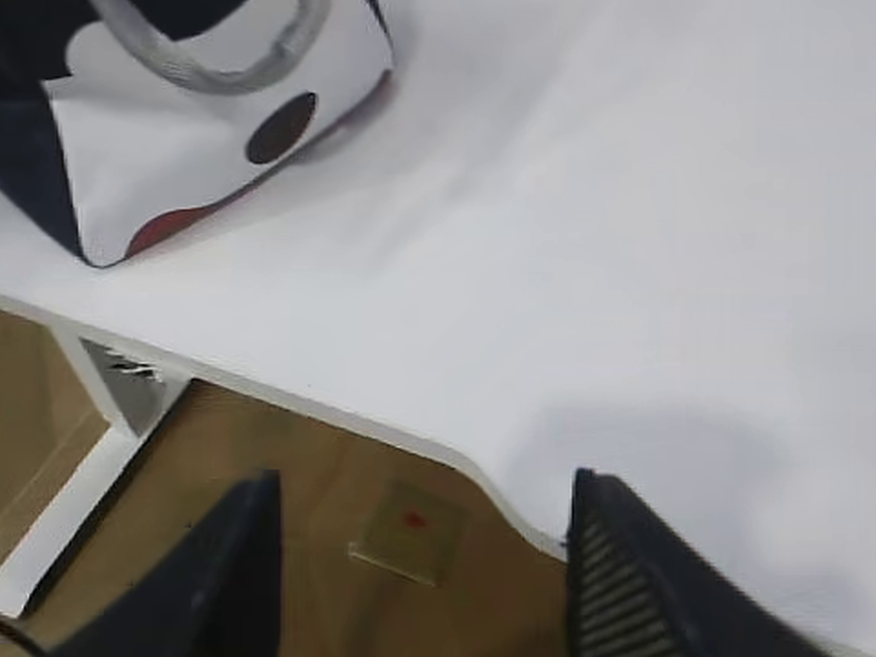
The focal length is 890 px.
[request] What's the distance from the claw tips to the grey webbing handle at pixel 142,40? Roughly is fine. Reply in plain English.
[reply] Distance from the claw tips to the grey webbing handle at pixel 142,40 is estimated at 32 cm.
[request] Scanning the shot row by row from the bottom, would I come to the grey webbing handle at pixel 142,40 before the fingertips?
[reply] No.
